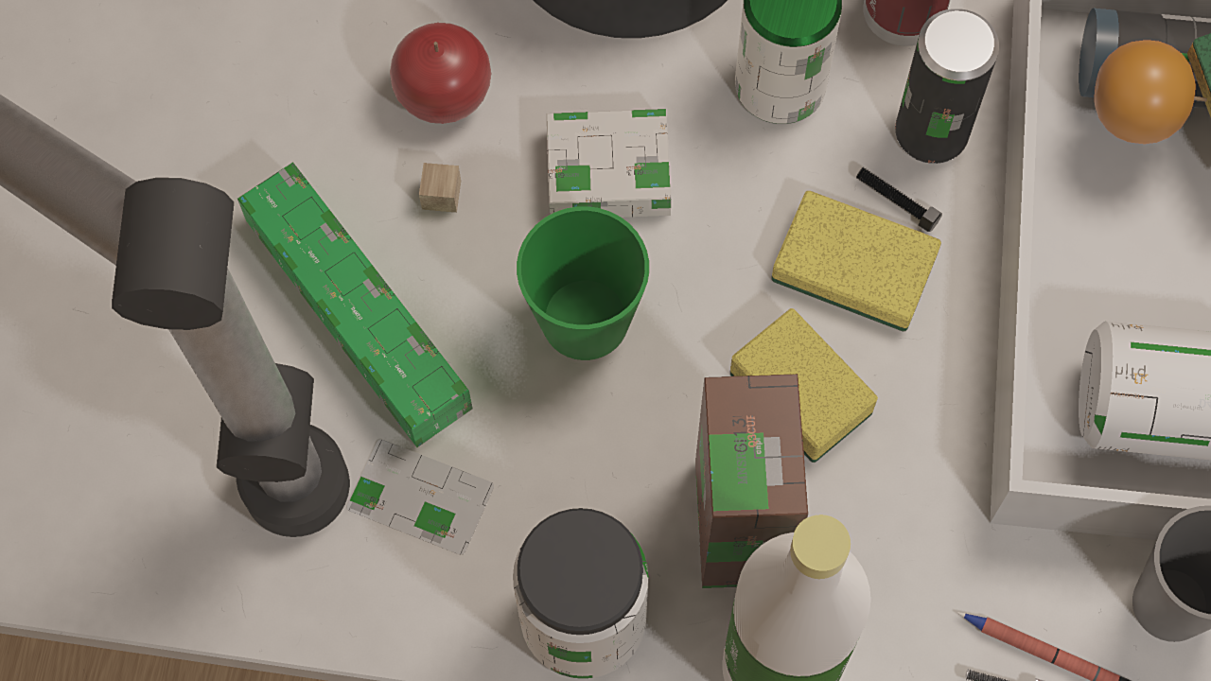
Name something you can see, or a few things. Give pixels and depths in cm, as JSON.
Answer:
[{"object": "can", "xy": [785, 57], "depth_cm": 141.4}, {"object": "card", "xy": [420, 497], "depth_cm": 141.2}]

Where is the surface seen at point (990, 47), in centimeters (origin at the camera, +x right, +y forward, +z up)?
(25.1, 138.0, 19.1)

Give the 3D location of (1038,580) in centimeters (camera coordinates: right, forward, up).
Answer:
(28.5, 139.0, -15.8)

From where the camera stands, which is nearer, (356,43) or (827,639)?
(827,639)

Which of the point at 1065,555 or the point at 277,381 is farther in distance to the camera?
the point at 1065,555

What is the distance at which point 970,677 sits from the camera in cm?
135.6

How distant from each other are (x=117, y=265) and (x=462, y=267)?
46.4 cm

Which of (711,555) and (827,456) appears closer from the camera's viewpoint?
(711,555)

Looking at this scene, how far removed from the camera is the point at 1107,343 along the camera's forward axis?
4.467ft

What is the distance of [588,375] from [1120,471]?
363 millimetres

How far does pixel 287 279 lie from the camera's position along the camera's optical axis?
1.47 meters

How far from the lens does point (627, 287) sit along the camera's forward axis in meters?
1.43

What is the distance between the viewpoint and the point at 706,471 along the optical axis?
4.203 ft

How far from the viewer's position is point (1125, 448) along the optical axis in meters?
1.38

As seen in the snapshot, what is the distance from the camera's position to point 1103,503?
1338 millimetres

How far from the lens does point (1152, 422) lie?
1.35 meters

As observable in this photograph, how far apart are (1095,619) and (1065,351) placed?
0.612 feet

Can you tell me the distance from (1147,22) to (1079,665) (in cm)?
44.9
